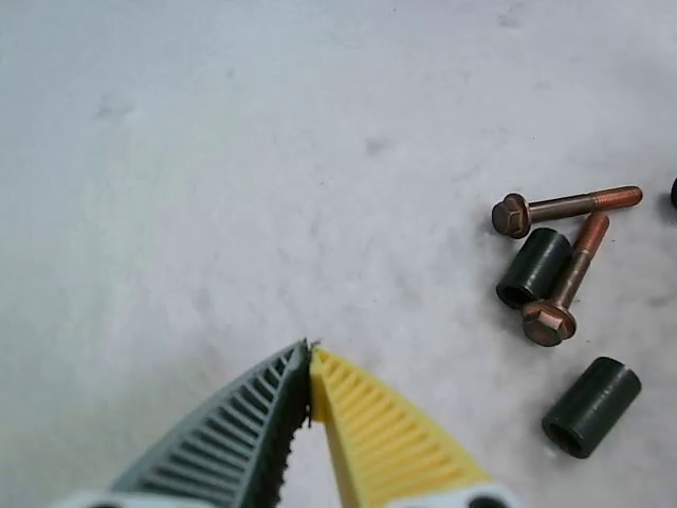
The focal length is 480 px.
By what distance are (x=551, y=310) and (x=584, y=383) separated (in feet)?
0.092

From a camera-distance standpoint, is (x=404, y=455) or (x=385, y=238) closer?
(x=404, y=455)

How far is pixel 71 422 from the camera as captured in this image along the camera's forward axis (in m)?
0.178

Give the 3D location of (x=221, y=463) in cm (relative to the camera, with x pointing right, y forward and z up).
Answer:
(-2.2, 8.8, -3.8)

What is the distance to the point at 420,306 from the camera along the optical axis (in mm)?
195

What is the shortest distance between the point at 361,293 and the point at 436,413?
0.055m

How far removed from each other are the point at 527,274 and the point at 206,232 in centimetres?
14.1

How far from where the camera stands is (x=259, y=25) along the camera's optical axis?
12.01 inches

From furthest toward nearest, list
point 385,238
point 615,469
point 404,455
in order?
point 385,238
point 615,469
point 404,455

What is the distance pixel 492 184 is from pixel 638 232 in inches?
2.57

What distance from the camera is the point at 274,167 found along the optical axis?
240 mm

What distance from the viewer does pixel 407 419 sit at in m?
0.101

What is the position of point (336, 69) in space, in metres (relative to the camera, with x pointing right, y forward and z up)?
(-0.002, 0.277, 0.107)

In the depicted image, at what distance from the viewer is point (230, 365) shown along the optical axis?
187 mm

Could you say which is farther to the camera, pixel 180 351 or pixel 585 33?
pixel 585 33

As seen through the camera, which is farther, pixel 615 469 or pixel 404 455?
pixel 615 469

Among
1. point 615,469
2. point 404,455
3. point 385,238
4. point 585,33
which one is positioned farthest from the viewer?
point 585,33

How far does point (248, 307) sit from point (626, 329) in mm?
151

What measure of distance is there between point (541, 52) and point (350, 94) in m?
0.112

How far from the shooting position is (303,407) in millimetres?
119

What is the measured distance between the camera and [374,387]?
0.112 meters

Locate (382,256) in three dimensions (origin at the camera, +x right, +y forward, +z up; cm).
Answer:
(1.8, 20.8, -0.1)

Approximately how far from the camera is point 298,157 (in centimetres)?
24.3
